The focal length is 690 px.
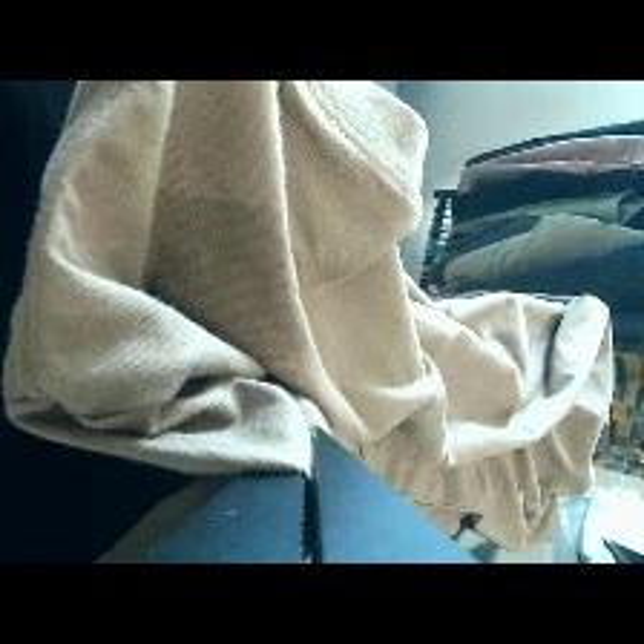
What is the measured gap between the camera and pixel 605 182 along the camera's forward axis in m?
1.247

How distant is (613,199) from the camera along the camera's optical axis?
4.024 feet

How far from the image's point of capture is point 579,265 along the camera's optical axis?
50.39 inches

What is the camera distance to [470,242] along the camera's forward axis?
1520 mm

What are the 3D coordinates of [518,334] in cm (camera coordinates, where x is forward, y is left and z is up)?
(46.0, -14.5, 0.0)

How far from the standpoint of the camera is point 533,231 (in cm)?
138.3

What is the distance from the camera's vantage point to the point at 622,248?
1.218m

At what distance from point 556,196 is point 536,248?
4.15 inches

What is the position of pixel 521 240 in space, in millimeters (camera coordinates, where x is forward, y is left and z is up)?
(1405, -449, 192)

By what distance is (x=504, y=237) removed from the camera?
1452 mm

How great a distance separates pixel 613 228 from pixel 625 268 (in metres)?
0.077

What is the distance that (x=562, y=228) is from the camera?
132.0 centimetres

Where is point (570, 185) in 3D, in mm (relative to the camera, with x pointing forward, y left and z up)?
(1305, -509, 282)

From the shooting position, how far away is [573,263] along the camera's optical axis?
1291mm
